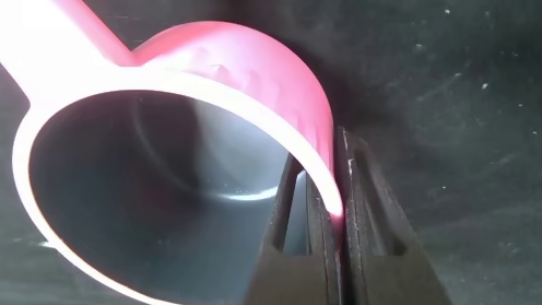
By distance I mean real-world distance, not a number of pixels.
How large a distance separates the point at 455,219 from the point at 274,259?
0.425ft

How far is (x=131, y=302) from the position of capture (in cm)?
25.6

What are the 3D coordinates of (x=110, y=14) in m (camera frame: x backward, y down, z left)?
(-0.137, -0.051, 0.059)

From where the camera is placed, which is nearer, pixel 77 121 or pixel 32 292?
pixel 77 121

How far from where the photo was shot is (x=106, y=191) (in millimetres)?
110

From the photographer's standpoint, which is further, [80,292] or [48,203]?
[80,292]

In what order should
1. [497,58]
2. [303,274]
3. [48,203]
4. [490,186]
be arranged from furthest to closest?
1. [490,186]
2. [497,58]
3. [48,203]
4. [303,274]

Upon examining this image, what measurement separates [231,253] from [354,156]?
0.186 ft

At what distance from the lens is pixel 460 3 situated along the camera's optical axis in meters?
0.111

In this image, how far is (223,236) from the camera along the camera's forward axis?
124mm

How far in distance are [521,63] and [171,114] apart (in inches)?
4.81

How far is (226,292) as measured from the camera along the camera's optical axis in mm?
109

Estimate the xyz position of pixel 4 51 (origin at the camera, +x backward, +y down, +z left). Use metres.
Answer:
(-0.062, -0.017, 0.044)

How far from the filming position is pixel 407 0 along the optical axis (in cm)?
11.4

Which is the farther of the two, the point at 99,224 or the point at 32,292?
the point at 32,292

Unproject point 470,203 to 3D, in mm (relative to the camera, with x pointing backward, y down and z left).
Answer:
(-155, 24, -92)

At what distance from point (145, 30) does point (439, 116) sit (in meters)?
0.117

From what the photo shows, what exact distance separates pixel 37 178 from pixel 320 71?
0.094 m

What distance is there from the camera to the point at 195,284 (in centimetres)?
11.0

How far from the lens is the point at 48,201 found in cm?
9.2

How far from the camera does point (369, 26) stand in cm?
12.1

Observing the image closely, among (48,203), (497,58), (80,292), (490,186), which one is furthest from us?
(80,292)

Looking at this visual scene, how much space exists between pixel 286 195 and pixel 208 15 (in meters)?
0.081
